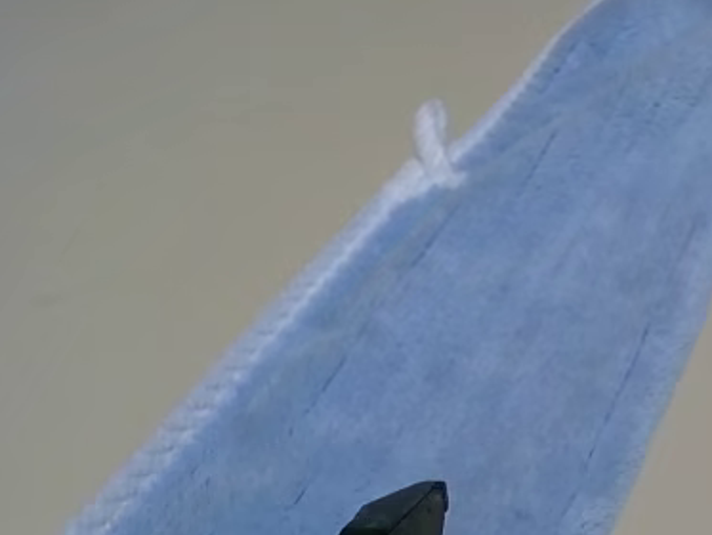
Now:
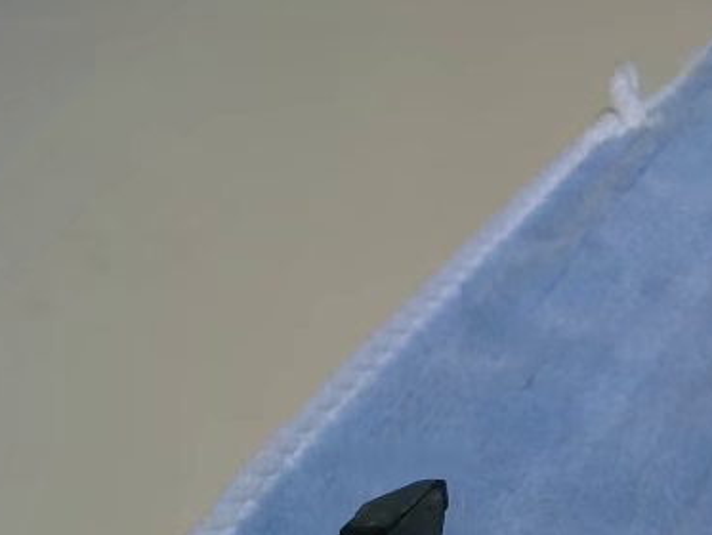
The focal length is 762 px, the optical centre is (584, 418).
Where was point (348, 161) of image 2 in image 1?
[123, 241]
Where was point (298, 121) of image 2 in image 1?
[70, 194]
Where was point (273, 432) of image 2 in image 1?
out of view
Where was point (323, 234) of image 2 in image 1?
[89, 331]
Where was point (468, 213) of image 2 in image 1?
[251, 297]
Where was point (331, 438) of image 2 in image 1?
out of view
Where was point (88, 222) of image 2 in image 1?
out of view
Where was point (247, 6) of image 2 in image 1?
[18, 55]
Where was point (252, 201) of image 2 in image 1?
[11, 295]
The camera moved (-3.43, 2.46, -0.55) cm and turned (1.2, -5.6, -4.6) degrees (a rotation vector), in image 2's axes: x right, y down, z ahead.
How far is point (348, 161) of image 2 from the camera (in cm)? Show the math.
In image 1: (123, 241)
Lens distortion: small
Corrected for the turn = (123, 241) rotated by (-1.2, 5.6, 4.6) degrees = (235, 235)
Parallax in x = 235 - 348 = -113 px
Pixels from centre = 235 - 584 = -349 px
Depth = (focal length * move right - pixels from centre * move ahead) / parallax = (762 * (-3.43) - (-349) * (-0.55)) / (-113) = (-2613.66 - 191.95) / (-113) = -2805.61 / (-113) = 24.8 cm
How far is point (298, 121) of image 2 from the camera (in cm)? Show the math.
In image 1: (70, 194)
Lens distortion: small
Corrected for the turn = (70, 194) rotated by (-1.2, 5.6, 4.6) degrees = (192, 188)
Parallax in x = 192 - 298 = -106 px
Pixels from centre = 192 - 584 = -392 px
Depth = (focal length * move right - pixels from centre * move ahead) / parallax = (762 * (-3.43) - (-392) * (-0.55)) / (-106) = (-2613.66 - 215.6) / (-106) = -2829.26 / (-106) = 26.7 cm
